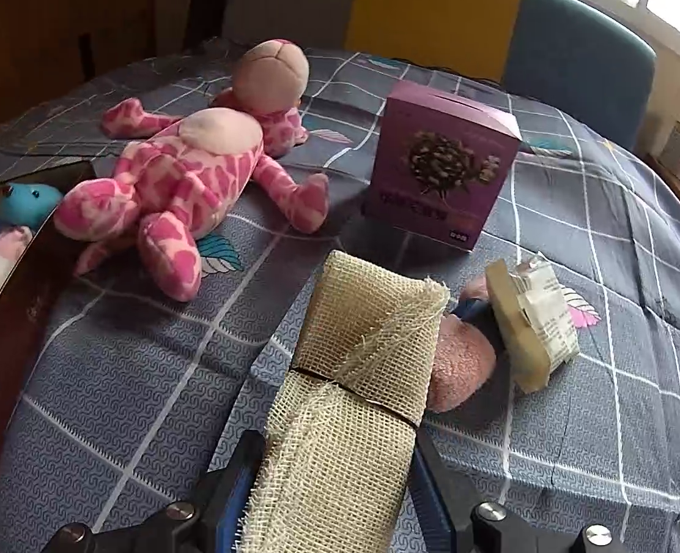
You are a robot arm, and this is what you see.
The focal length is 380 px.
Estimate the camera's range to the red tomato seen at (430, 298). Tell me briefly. I can't see the red tomato here.
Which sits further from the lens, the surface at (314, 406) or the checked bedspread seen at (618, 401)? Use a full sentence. For the checked bedspread seen at (618, 401) versus the surface at (314, 406), the deeper object is the checked bedspread seen at (618, 401).
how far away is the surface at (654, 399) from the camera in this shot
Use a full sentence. The surface at (654, 399) has a depth from the camera of 9.0 in.
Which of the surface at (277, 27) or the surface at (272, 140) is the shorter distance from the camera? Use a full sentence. Between the surface at (277, 27) and the surface at (272, 140), the lens is nearest to the surface at (272, 140).
